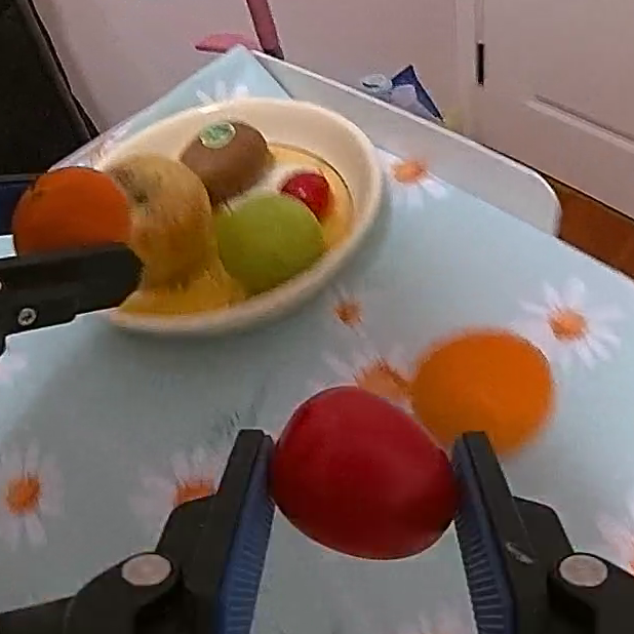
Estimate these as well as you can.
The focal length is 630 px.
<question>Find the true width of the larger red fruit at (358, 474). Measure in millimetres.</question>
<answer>36 mm.</answer>
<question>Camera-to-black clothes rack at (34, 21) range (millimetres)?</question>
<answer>539 mm.</answer>
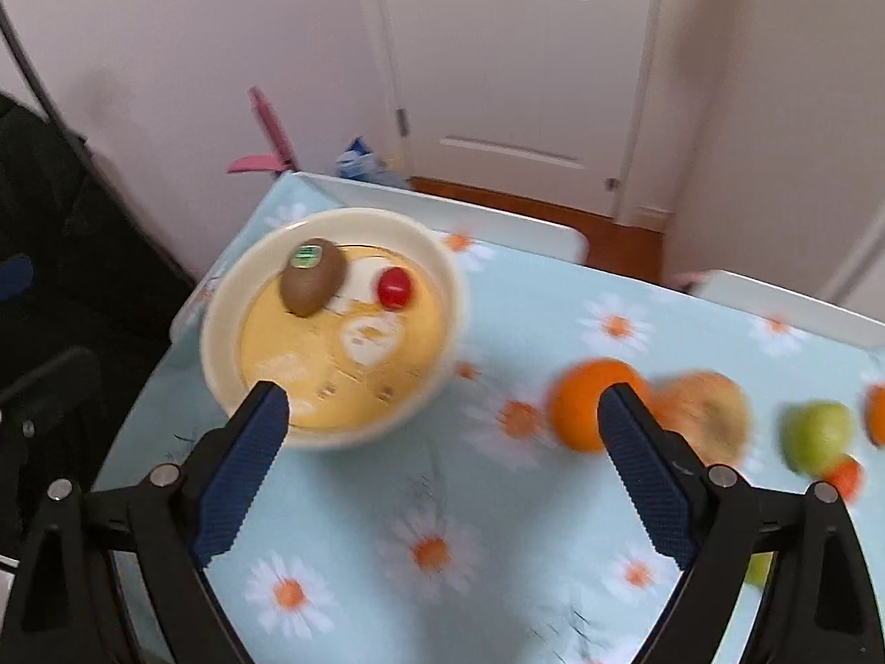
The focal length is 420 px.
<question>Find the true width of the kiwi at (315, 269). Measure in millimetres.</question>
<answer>61 mm.</answer>
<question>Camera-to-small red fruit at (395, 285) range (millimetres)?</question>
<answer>296 mm.</answer>
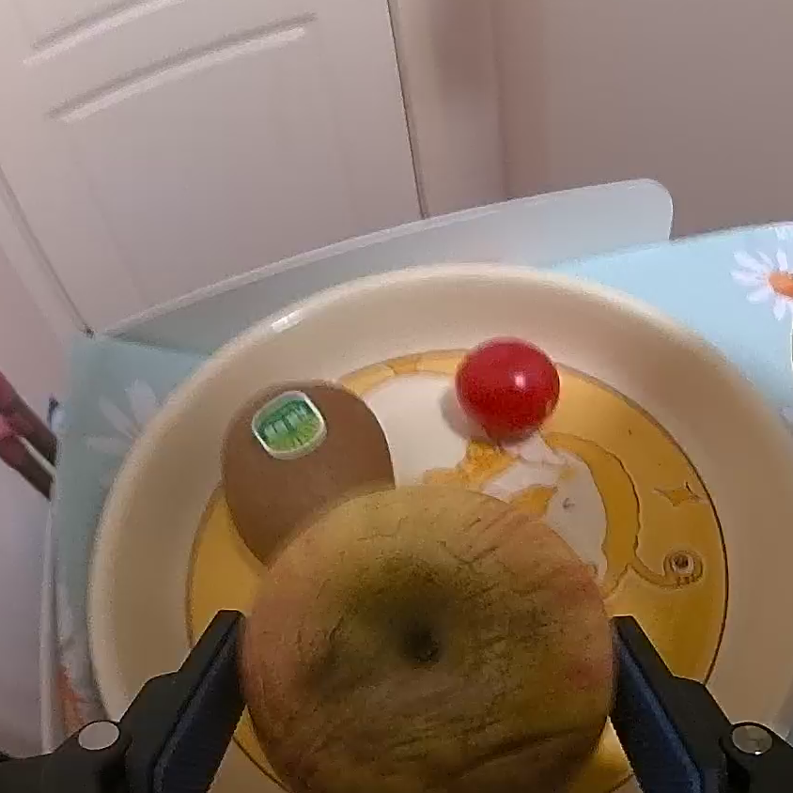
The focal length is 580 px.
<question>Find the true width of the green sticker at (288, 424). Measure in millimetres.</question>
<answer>18 mm.</answer>
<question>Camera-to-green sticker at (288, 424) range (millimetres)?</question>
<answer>150 mm.</answer>
